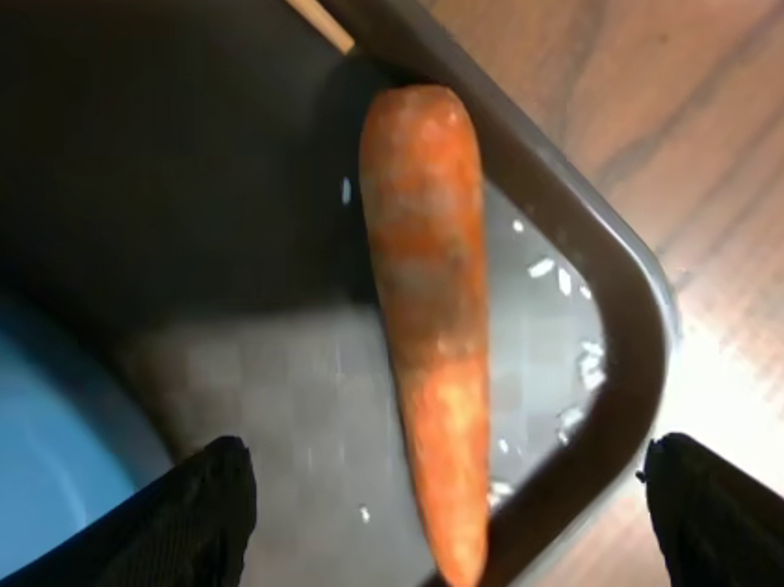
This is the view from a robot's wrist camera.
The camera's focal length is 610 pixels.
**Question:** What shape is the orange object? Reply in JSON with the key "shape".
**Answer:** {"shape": "long and tapered"}

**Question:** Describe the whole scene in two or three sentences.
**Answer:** A dark tray with a raised rim sits on a brown wooden surface, holding a carrot and some small white grain-like pieces. A curved blue object is partly in view on the left, and the tip of a thin, pale stick shows at the top. The two black fingers of the gripper reach in from the bottom corners.

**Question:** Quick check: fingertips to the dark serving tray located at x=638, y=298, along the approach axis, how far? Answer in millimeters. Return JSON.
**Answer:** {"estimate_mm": 62}

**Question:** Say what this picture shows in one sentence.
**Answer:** A carrot lies in a dark tray with small white bits scattered around it, and black gripper fingers show at the bottom edge.

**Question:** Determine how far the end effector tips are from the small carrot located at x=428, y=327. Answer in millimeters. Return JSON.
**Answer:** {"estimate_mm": 41}

